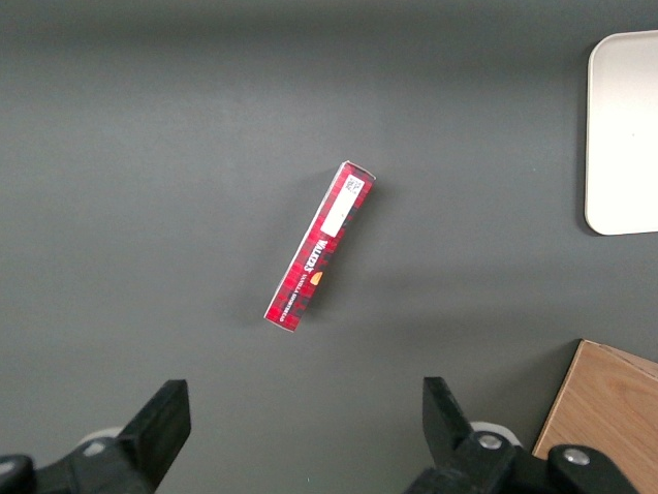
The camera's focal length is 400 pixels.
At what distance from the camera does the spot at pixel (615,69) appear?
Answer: 52.7 cm.
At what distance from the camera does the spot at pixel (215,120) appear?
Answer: 53.1 cm.
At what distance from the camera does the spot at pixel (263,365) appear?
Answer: 57.8 cm.
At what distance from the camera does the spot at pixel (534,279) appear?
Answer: 56.5 cm.
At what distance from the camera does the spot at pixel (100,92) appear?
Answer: 52.6 cm.
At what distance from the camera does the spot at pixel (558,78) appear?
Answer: 52.8 cm.
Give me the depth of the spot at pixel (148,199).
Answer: 54.4 cm.
